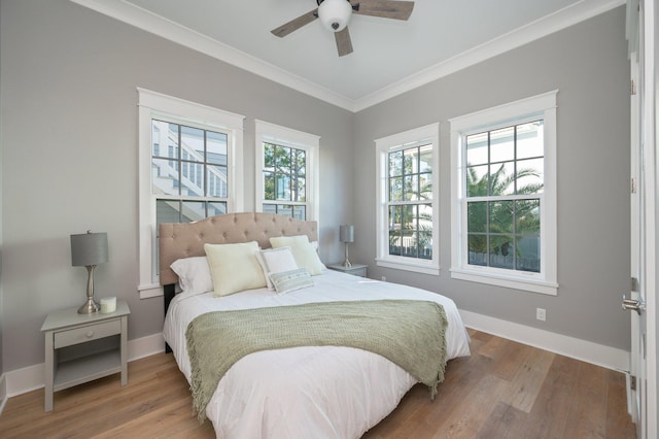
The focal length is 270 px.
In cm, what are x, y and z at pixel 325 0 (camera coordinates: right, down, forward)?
(-3, -155, 194)

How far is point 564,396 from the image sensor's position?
1.94 meters

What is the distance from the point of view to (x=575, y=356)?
96.9 inches

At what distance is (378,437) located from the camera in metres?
1.55

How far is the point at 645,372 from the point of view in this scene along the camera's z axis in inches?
41.5

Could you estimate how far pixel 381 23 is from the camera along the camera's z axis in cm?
260

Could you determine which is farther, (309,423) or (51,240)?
(51,240)

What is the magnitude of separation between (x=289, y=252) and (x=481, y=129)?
2570 millimetres

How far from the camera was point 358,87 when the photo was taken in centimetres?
387

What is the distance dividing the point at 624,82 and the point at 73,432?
182 inches

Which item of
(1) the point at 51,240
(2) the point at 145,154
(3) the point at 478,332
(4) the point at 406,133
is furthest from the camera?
(4) the point at 406,133

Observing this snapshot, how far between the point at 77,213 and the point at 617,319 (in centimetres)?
453

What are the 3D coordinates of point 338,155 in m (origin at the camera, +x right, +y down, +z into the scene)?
(0.14, -1.00, 4.25)

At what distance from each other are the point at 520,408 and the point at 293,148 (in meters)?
3.45

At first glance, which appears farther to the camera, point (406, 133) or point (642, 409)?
point (406, 133)

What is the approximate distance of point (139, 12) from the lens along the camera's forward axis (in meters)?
2.46

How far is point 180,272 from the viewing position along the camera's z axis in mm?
2498

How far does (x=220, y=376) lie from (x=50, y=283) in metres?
1.78

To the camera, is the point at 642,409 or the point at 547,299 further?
the point at 547,299

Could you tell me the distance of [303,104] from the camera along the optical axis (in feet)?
12.4

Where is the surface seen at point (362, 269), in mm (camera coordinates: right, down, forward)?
(492, 734, 4027)

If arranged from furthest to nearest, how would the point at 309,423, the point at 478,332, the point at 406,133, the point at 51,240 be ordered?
the point at 406,133, the point at 478,332, the point at 51,240, the point at 309,423

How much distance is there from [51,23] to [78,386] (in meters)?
2.80
